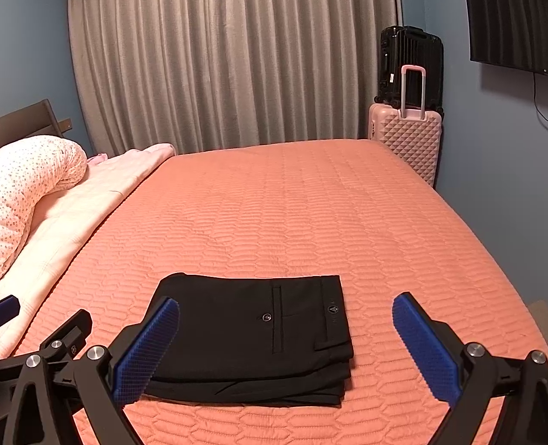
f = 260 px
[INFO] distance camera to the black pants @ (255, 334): 38.1 cm
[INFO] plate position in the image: not visible
